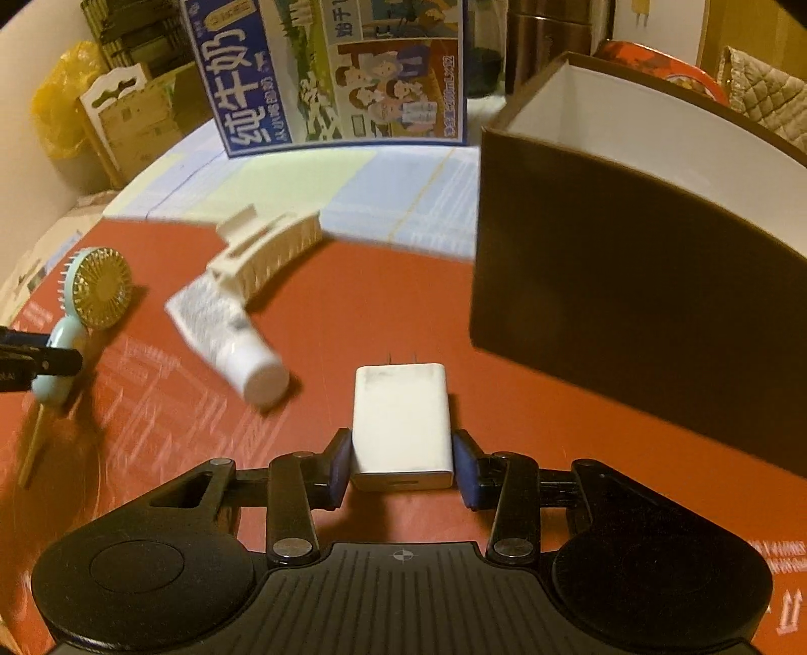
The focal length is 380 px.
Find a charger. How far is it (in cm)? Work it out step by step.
Location: (402, 419)
Endpoints: (398, 365), (403, 489)
Size in the image = sqrt((403 - 398)**2 + (489 - 365)**2) = 124 px
True size ~ 4.8 cm
Distance from the camera = focal length * true size / size in the image = 380 * 4.8 / 124 = 14.7 cm
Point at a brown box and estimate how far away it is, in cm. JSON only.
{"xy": [623, 276], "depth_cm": 11.9}
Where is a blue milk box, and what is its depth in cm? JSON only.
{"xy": [292, 73], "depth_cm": 28.6}
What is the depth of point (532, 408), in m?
0.178
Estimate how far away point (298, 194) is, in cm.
30.8
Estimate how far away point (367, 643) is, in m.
0.038
